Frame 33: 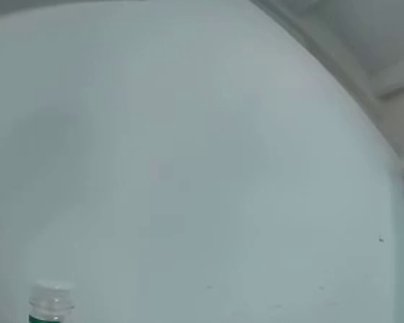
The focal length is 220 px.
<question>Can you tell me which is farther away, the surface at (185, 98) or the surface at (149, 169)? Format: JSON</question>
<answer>{"estimate": "surface at (185, 98)"}</answer>
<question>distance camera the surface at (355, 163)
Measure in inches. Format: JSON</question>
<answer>{"estimate_in": 47.7}</answer>
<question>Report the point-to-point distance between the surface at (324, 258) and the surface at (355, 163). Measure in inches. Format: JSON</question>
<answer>{"estimate_in": 30.1}</answer>
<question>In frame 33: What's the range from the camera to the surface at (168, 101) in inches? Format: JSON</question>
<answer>{"estimate_in": 29.6}</answer>
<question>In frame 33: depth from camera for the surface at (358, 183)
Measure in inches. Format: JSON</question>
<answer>{"estimate_in": 45.6}</answer>
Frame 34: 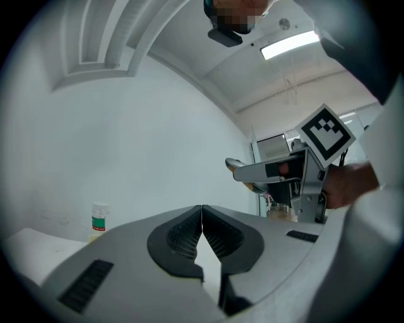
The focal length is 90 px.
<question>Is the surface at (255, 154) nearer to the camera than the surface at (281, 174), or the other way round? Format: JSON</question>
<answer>{"estimate": "surface at (281, 174)"}</answer>
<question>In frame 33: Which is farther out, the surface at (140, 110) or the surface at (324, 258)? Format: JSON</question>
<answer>{"estimate": "surface at (324, 258)"}</answer>
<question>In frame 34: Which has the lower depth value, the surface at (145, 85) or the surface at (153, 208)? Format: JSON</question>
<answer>{"estimate": "surface at (153, 208)"}</answer>
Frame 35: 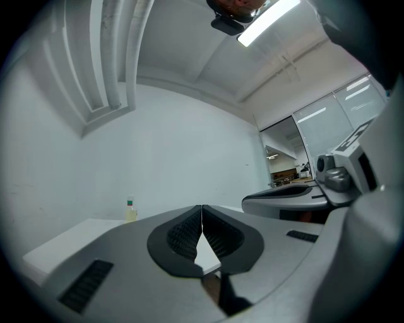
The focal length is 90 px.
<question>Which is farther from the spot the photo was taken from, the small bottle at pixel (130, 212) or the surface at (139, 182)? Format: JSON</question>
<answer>{"estimate": "surface at (139, 182)"}</answer>
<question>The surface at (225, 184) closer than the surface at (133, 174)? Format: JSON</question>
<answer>{"estimate": false}</answer>
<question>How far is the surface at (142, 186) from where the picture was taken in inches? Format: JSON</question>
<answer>{"estimate_in": 31.2}</answer>
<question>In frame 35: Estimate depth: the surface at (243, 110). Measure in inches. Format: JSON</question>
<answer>{"estimate_in": 99.7}</answer>
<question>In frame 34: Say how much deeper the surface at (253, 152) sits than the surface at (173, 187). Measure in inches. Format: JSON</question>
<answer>{"estimate_in": 70.6}</answer>
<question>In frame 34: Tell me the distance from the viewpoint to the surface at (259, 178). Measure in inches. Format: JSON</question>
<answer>{"estimate_in": 5.3}</answer>
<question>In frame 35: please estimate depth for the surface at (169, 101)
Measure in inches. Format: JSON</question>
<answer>{"estimate_in": 46.3}</answer>
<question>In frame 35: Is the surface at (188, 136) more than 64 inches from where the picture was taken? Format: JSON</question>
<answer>{"estimate": false}</answer>
